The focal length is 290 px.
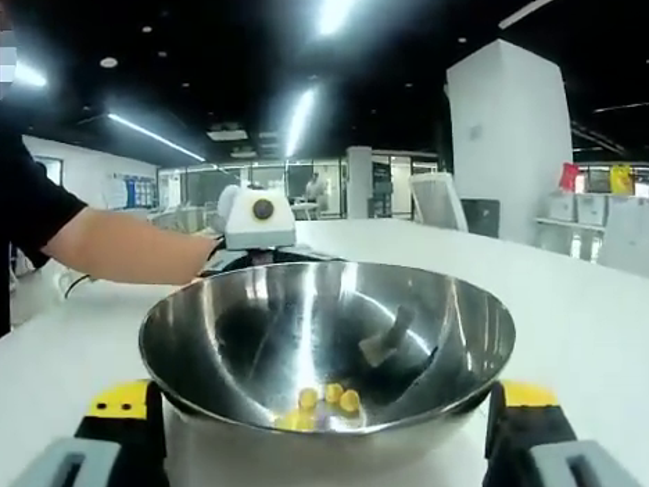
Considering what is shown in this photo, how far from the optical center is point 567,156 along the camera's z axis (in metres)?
2.316

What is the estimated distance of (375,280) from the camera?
0.227 m

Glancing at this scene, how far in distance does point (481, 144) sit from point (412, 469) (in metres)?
3.256

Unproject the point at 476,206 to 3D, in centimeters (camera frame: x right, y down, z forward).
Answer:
(154.9, -38.7, 269.2)

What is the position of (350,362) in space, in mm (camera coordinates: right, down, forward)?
(18, 85, 195)

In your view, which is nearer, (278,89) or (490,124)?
(490,124)

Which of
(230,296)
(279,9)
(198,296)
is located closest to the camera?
(198,296)

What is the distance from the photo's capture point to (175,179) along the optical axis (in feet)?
19.386

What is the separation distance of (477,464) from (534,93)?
3371 millimetres

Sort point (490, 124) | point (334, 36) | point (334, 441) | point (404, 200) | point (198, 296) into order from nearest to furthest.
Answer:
point (334, 441) < point (198, 296) < point (490, 124) < point (334, 36) < point (404, 200)

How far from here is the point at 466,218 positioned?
2843mm

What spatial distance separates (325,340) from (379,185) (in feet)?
20.159

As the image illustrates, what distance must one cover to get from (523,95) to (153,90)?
478.9 cm

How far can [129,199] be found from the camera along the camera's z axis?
557.5cm

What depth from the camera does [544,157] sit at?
87.88 inches

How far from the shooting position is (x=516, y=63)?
208.6cm

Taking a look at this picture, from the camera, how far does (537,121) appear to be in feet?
7.174

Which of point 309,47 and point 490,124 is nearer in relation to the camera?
point 490,124

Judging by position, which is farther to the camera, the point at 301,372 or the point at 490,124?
the point at 490,124

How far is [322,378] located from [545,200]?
10.057 ft

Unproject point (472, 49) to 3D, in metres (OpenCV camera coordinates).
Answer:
(1.750, -2.331, 2.597)

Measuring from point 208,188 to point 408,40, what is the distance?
16.455 ft

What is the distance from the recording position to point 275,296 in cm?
21.7
